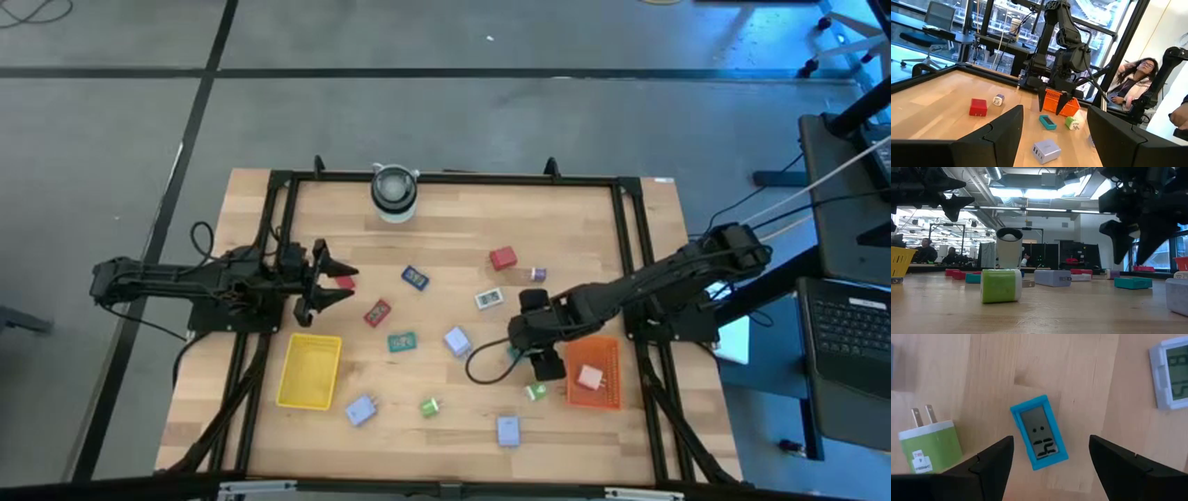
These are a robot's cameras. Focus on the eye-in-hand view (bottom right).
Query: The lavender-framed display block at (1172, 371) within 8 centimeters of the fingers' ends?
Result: No.
